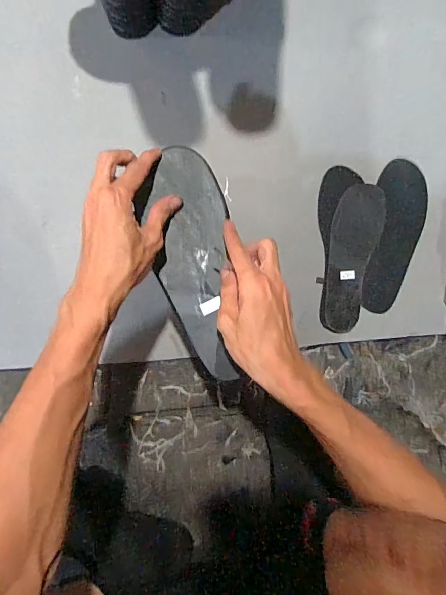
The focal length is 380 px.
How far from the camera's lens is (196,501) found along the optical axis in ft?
1.89

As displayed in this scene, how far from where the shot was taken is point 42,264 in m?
0.54

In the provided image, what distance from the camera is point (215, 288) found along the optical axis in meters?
0.42

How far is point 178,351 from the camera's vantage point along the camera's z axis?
0.55m

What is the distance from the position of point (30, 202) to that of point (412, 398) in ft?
2.14

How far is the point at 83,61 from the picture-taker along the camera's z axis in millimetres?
551

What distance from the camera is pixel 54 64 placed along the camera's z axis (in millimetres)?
551

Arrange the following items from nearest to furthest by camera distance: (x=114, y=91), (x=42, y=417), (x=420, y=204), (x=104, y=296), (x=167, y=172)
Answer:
(x=42, y=417)
(x=104, y=296)
(x=167, y=172)
(x=114, y=91)
(x=420, y=204)

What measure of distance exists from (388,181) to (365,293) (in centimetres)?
17.6

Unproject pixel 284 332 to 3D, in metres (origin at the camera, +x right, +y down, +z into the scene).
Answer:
(0.059, 0.033, 0.368)

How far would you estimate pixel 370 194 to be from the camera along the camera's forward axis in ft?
1.95

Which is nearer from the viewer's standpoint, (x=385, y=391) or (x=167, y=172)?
(x=167, y=172)

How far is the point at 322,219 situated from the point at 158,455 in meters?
0.43

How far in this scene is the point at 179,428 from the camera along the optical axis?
568mm

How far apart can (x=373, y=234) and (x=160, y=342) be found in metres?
0.37

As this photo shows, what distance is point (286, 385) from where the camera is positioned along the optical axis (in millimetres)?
360

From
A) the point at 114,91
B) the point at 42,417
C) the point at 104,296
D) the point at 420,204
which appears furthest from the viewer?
the point at 420,204

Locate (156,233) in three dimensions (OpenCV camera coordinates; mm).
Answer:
(-67, -64, 386)

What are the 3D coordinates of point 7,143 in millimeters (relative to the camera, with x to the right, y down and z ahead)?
(-305, -218, 543)

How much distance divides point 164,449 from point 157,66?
0.56 meters

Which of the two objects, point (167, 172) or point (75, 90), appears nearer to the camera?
point (167, 172)

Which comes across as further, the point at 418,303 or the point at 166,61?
the point at 418,303

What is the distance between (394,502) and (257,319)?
0.21 metres
